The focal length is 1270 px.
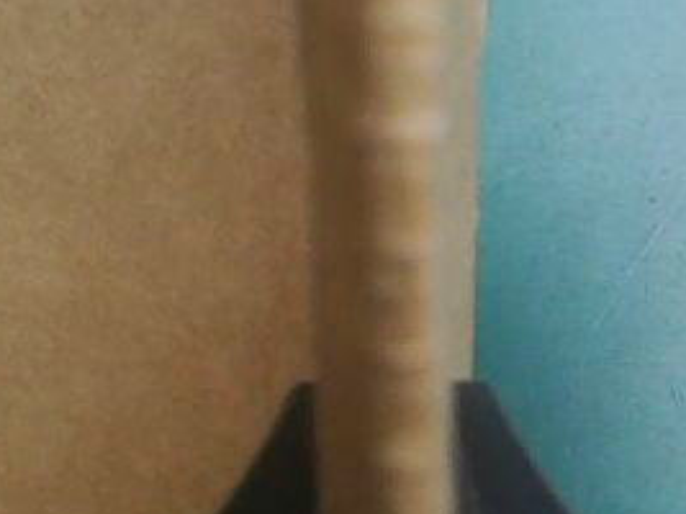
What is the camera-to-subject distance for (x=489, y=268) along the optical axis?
0.38m

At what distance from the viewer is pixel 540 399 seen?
0.37 meters

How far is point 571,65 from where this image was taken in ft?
1.27

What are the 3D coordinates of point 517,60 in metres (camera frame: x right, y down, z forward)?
(0.055, -0.062, 0.393)

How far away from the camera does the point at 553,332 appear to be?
0.37m

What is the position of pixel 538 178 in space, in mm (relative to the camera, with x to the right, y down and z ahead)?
(59, -24, 383)

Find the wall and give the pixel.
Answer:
(391,98)

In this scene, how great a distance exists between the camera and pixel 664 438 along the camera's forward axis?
360mm

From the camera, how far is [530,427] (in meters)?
0.37

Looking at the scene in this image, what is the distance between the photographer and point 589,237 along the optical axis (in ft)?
1.23

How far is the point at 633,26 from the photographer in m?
0.39
